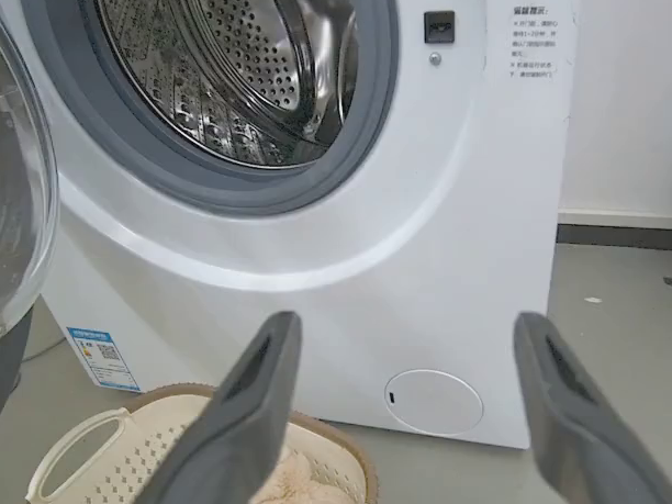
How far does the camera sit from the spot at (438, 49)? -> Approximately 16.3 in
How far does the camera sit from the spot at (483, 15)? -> Approximately 15.2 in
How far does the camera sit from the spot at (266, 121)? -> Approximately 33.9 in
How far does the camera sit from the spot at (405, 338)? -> Approximately 22.0 in
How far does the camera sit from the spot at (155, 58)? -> Approximately 26.3 in
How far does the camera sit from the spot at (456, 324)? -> Approximately 20.7 in
